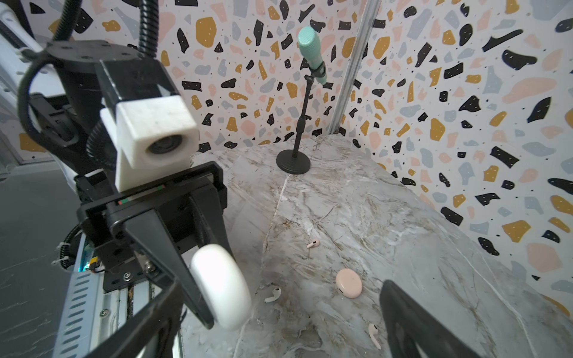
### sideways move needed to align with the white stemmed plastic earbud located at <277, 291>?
0.005 m to the left.

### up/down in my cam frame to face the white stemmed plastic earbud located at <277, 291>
Down.

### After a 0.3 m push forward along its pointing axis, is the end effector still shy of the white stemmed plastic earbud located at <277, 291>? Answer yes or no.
No.

